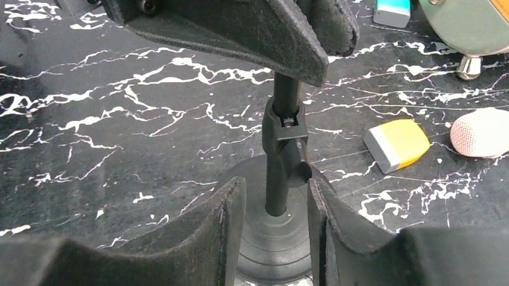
Counting pixel rows from the top of the image, which of the teal block located at (391, 6) or the yellow-and-grey block located at (397, 144) has the higher row index?
A. the yellow-and-grey block B. the teal block

A.

If each half of the frame held a separate inventory, which half's inventory, right or left, would be missing the teal block located at (391, 6)?
A. right B. left

B.

